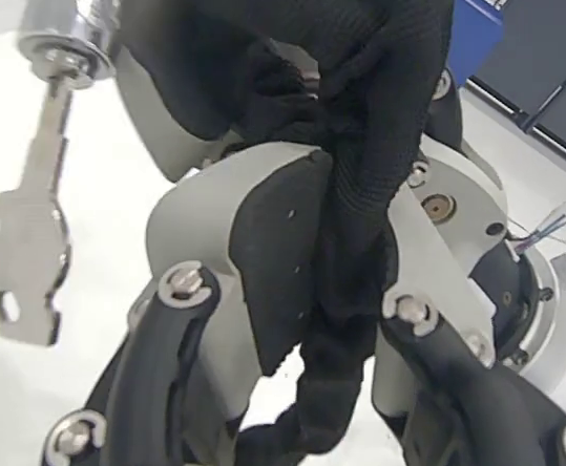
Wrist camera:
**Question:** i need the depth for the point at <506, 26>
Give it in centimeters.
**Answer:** 368.2cm

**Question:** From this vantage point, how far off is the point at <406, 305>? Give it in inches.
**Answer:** 3.6in

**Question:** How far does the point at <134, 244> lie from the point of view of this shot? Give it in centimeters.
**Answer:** 38.4cm

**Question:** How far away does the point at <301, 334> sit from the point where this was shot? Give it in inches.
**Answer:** 4.8in

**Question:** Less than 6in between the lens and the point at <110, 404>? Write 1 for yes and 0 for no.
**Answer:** 1

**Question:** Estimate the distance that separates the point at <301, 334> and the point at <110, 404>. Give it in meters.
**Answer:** 0.052m

